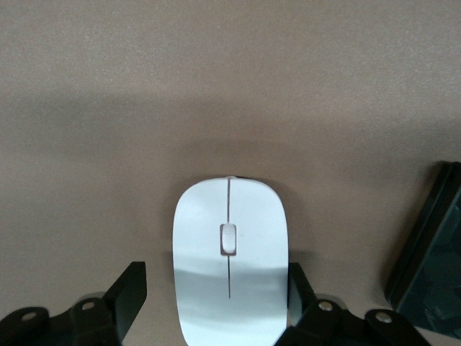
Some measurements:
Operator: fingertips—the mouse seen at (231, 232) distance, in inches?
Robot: Measured at the fingertips, my distance to the mouse seen at (231, 232) is 2.0 inches.
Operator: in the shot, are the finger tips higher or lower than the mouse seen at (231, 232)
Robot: The finger tips are lower in the shot.
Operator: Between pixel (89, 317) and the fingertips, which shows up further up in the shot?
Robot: The fingertips are further up in the shot.
